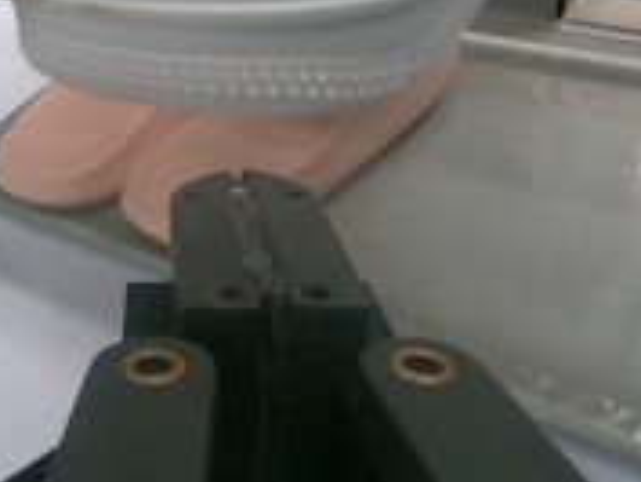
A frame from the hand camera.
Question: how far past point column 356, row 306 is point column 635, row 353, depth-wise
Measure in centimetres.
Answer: 27 cm

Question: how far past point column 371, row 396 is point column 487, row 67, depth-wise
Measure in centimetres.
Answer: 44 cm

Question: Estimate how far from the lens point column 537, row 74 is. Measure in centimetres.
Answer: 50 cm

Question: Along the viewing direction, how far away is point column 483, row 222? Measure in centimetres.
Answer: 41 cm

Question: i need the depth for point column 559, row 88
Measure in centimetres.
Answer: 49 cm

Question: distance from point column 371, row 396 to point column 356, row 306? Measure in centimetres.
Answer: 1 cm

